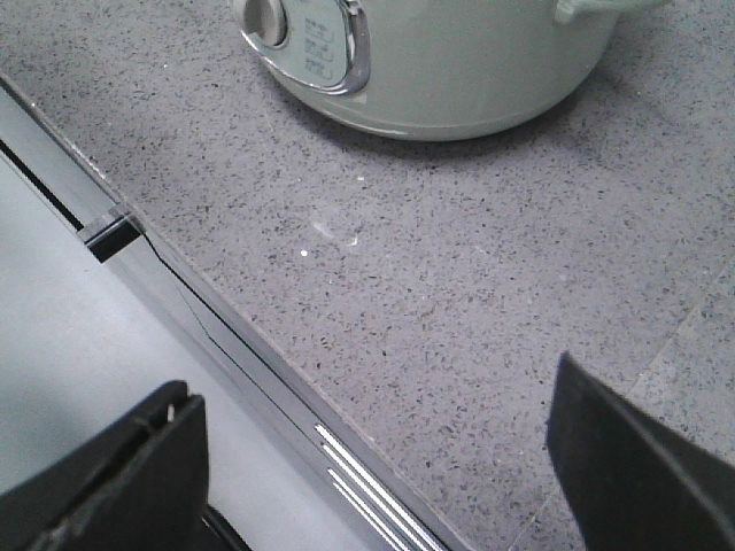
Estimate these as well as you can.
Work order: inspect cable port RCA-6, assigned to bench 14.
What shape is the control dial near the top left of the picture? The dial is round.
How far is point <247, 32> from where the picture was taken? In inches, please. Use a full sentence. Measured from the camera, point <247, 32> is 12.7 inches away.
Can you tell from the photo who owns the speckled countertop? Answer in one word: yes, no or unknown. Unknown
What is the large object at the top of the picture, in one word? Cooker
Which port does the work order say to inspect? Cable port RCA-6
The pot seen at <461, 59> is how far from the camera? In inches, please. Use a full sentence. Measured from the camera, the pot seen at <461, 59> is 11.3 inches away.
